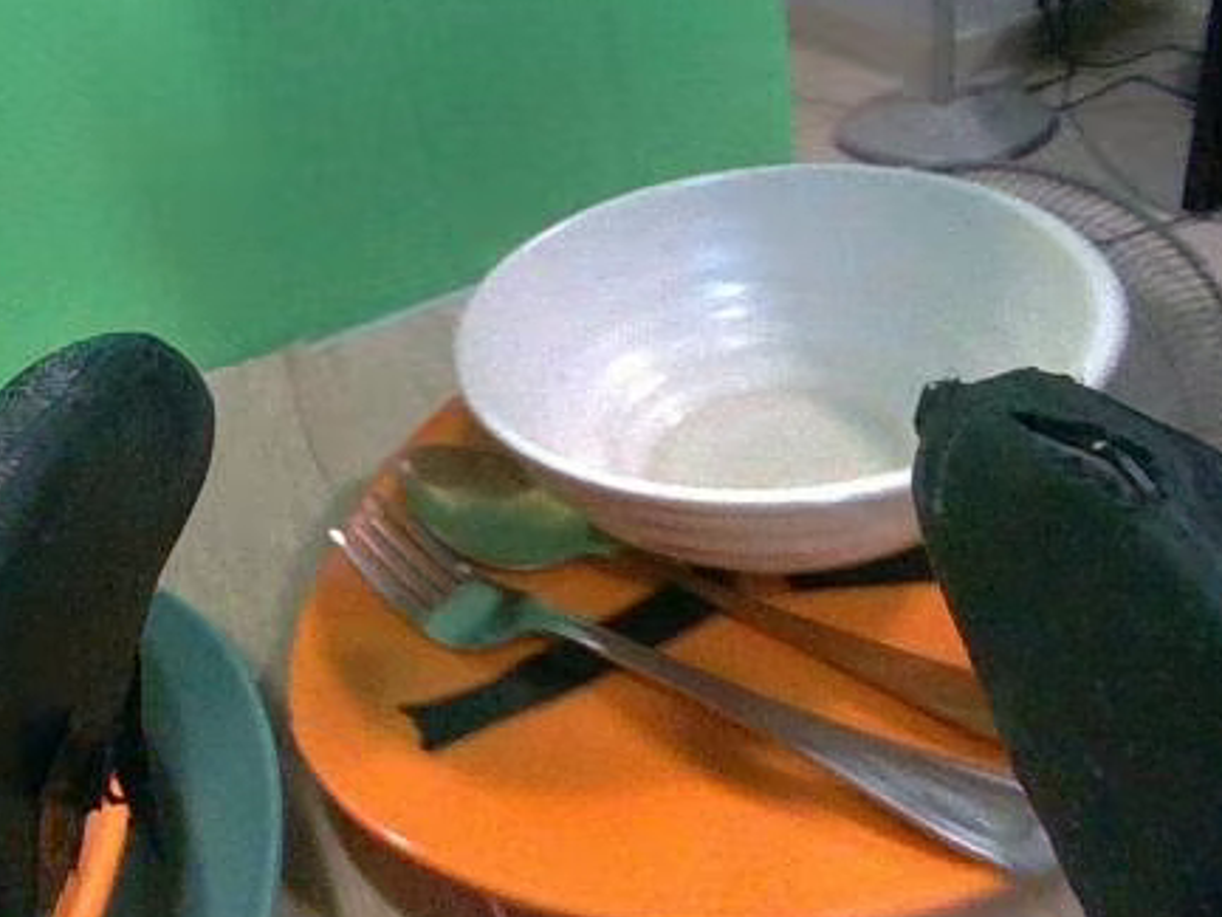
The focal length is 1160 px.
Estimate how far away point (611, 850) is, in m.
0.232
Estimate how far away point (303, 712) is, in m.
0.280
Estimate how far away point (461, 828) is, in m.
0.245
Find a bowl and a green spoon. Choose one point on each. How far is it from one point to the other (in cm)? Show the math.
Bowl: pixel (706, 356), depth: about 35.3 cm
Green spoon: pixel (472, 498), depth: about 32.5 cm
Gap in the image plane: about 8.1 cm
Depth gap = 35.3 - 32.5 = 2.8 cm
Distance = sqrt(gap in the image plane^2 + depth gap^2) = sqrt(8.1^2 + 2.8^2) = 8.6 cm
